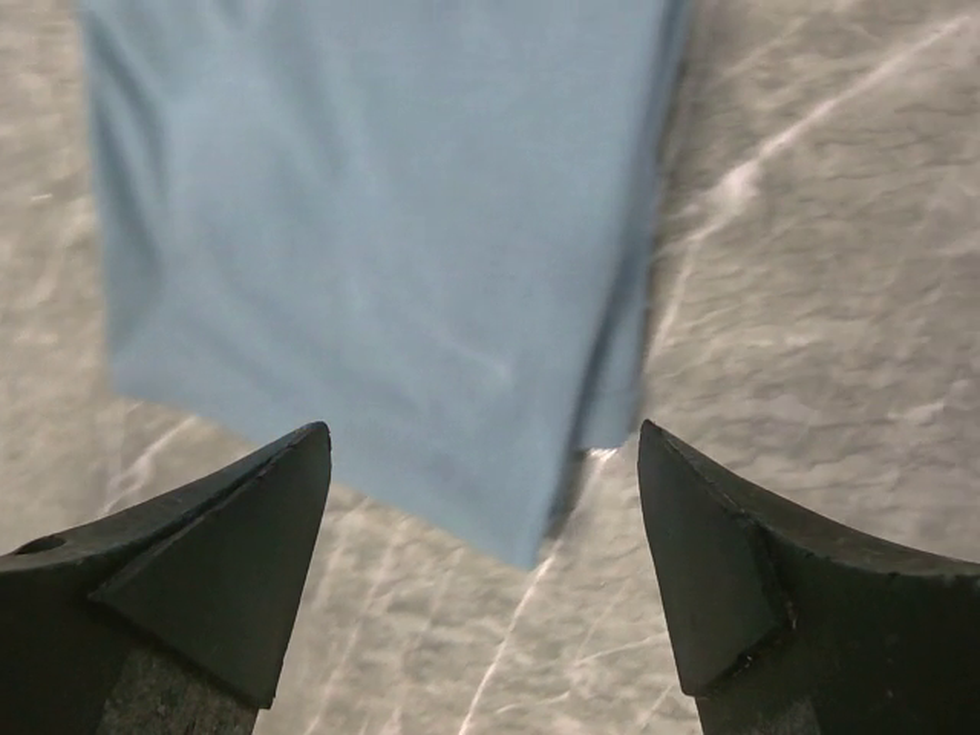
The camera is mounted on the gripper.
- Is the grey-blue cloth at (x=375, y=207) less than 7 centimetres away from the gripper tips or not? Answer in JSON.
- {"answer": false}
